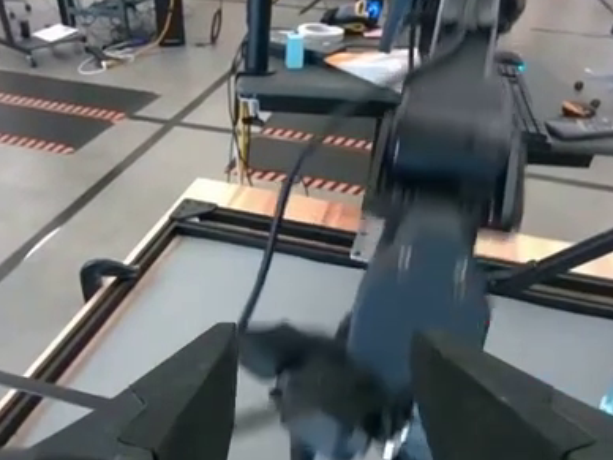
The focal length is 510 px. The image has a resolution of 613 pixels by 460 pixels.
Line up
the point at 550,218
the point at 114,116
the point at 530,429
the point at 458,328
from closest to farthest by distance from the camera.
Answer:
the point at 530,429 < the point at 458,328 < the point at 550,218 < the point at 114,116

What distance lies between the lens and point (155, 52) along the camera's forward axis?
4100 millimetres

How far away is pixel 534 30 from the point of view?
15.598ft

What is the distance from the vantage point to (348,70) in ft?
3.404

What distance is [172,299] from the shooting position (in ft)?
2.267

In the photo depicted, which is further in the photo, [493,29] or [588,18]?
[588,18]

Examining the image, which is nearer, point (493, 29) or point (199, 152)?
point (493, 29)

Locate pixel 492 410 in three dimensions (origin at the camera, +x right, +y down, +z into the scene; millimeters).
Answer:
(26, 26, 73)

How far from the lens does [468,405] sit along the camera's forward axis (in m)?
0.080

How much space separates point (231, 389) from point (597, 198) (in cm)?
298.4

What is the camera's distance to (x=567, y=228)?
8.009 ft

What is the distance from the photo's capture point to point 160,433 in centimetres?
5.9

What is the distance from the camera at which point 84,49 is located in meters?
4.072

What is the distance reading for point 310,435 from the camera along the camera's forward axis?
27.6 centimetres

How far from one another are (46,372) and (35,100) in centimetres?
323.7

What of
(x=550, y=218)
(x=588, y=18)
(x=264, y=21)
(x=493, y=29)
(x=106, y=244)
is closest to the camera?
(x=493, y=29)

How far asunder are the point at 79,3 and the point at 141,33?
60.6 centimetres

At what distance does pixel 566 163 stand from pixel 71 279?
169.3cm

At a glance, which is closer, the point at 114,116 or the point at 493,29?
the point at 493,29

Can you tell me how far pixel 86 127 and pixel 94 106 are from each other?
0.297 m

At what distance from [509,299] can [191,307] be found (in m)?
0.438

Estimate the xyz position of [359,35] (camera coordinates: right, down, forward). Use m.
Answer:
(0.121, -0.453, 1.228)

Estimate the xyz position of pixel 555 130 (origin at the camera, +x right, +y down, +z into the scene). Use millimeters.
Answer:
(484, -193, 1034)
